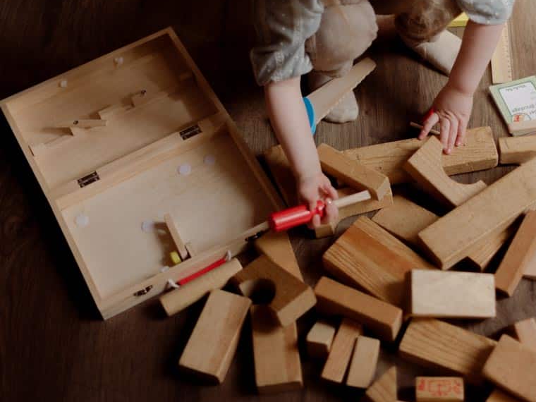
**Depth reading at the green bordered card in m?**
~1.247 meters

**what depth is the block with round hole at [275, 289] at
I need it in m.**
~1.089 meters

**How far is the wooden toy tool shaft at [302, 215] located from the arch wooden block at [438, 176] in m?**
~0.169 meters

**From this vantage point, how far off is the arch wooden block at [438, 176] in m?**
~1.158 meters

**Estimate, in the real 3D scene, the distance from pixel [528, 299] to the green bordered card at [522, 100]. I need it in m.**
~0.264 meters

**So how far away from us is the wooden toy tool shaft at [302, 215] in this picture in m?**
~1.106 meters

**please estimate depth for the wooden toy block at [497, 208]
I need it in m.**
~1.128 meters

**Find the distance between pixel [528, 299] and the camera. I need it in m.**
~1.126 meters

